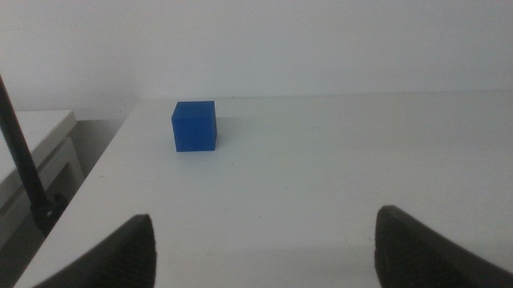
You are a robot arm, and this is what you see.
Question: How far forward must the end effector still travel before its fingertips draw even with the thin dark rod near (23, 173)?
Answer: 31.0 cm

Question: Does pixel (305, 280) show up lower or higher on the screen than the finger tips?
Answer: lower

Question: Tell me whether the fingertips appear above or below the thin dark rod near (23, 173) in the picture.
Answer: below

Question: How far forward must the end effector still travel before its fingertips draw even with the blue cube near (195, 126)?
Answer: 34.8 cm

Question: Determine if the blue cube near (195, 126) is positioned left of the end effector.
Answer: yes

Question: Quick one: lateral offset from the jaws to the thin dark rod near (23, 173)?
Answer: left: 29.1 cm

